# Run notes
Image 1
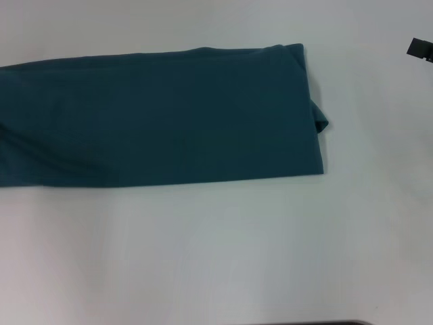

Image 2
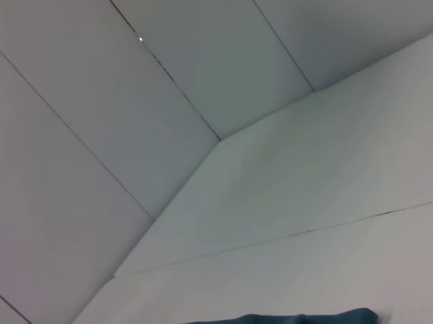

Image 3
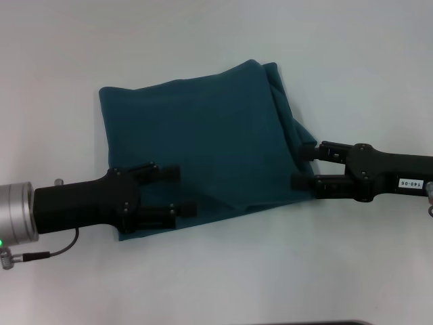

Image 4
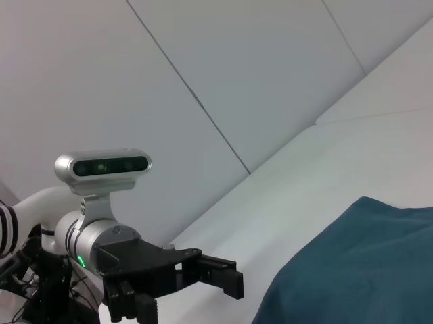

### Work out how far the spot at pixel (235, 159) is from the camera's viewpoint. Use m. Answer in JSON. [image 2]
{"value_m": 1.112}

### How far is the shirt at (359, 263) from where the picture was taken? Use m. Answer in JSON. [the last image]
{"value_m": 0.397}

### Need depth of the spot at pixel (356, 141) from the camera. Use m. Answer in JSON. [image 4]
{"value_m": 0.700}

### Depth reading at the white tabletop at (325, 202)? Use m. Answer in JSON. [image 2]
{"value_m": 0.611}

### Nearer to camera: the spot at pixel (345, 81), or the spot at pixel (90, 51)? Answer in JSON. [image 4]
{"value": "spot at pixel (90, 51)"}

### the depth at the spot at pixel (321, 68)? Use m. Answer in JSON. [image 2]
{"value_m": 1.034}

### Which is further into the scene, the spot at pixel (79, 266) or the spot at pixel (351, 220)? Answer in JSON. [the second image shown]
{"value": "spot at pixel (79, 266)"}

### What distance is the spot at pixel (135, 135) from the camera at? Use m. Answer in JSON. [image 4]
{"value_m": 0.890}

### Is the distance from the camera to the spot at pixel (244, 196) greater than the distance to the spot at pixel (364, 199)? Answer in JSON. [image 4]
{"value": true}

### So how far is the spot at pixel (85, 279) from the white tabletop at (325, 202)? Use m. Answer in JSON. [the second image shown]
{"value_m": 0.670}

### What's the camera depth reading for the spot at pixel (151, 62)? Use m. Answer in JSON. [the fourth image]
{"value_m": 0.891}

